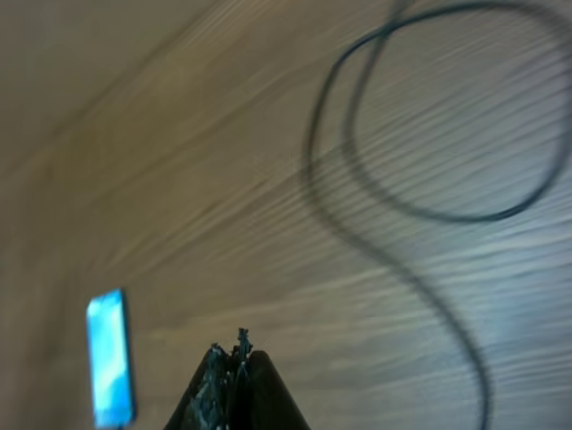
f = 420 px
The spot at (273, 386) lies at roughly 73 millimetres from the camera.
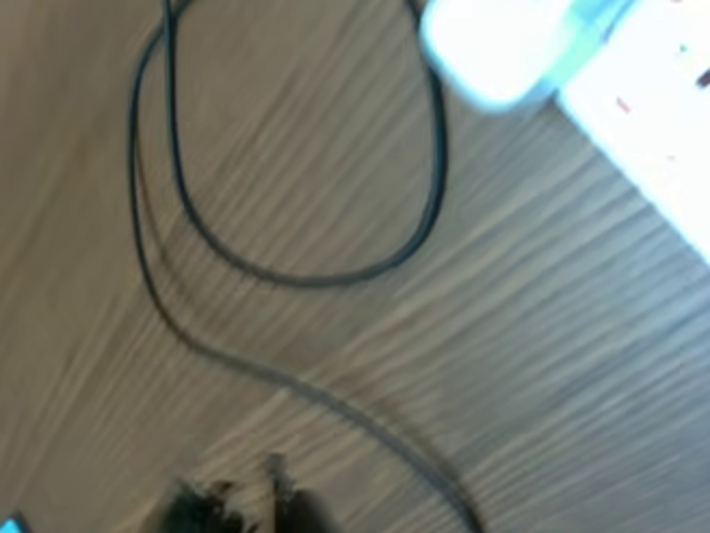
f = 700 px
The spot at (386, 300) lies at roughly 339 millimetres from the camera.
